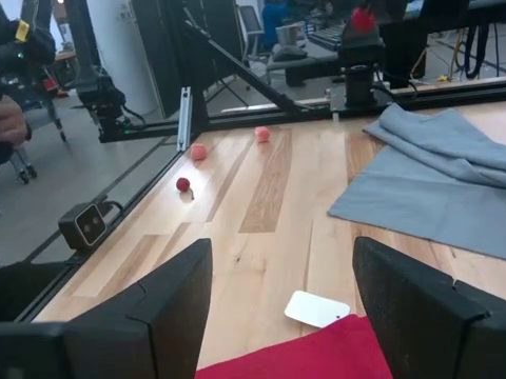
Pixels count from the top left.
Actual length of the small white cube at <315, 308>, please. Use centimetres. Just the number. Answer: 4.5
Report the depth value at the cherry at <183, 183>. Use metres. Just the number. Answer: 0.544
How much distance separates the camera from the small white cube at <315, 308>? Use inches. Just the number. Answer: 11.5
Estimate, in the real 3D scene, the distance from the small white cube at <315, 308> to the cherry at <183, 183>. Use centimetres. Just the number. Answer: 32.0
